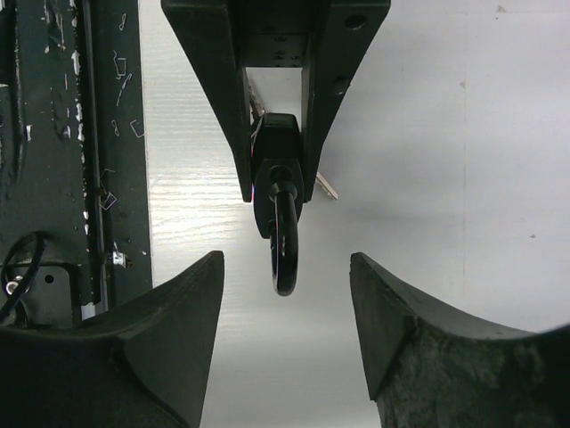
Give the depth of the point at 351,20 relative to the camera. Measure in inches.
4.7
How far does the camera sit from the point at 292,230, in inches?
5.7
Give the depth of the point at 315,229 relative to the camera. Measure in inches.
10.3
Could you estimate how far the point at 223,242 is from the camera, in inches?
10.3
